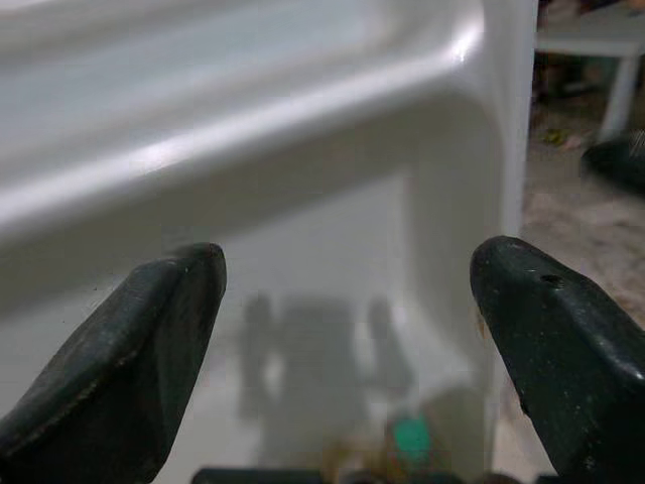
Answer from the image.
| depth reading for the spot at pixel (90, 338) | 0.06 m |
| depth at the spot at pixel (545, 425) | 0.08 m |
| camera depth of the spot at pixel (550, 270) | 0.08 m |
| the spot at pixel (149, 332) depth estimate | 0.07 m |
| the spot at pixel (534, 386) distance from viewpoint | 0.08 m |
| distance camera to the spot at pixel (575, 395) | 0.07 m |
